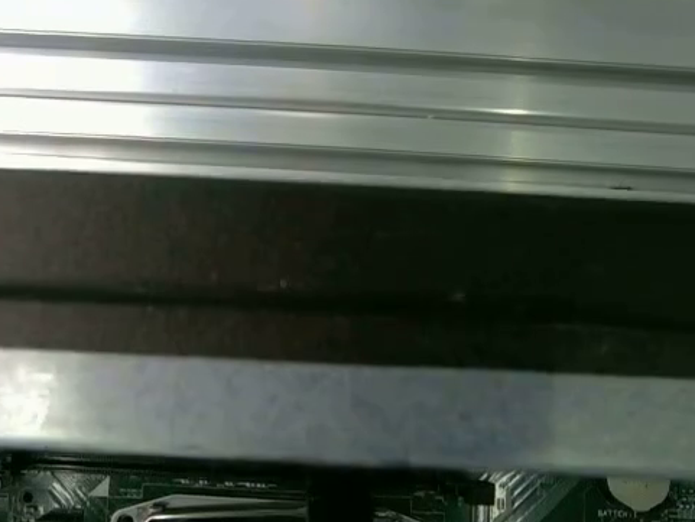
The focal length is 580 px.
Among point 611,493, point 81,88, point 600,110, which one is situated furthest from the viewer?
point 600,110

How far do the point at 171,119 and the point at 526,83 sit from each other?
0.142 metres

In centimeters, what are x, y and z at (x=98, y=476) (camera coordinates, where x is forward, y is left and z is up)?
(17.4, 7.9, -6.8)

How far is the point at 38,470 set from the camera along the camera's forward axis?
17.2cm

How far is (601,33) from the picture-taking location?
238mm

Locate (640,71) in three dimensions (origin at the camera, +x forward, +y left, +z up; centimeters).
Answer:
(24.0, -11.7, 7.6)

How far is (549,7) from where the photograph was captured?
9.32 inches

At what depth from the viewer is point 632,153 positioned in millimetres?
239

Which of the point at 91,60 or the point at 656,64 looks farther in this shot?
the point at 656,64

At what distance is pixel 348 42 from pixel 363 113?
0.092 ft

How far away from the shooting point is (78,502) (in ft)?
0.565

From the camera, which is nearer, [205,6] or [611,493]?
[611,493]

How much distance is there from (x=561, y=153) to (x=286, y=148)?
0.356ft

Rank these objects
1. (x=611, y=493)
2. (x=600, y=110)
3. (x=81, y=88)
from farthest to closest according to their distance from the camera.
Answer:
(x=600, y=110) → (x=81, y=88) → (x=611, y=493)

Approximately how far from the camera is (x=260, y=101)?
0.736 ft

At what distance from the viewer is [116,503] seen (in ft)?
0.568

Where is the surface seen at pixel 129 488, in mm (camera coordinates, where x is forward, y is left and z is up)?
(174, 69, -72)

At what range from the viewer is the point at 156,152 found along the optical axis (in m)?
0.218

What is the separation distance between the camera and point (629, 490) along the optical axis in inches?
7.18

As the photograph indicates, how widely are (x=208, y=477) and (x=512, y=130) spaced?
0.172 meters

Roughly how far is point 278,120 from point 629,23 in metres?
0.146
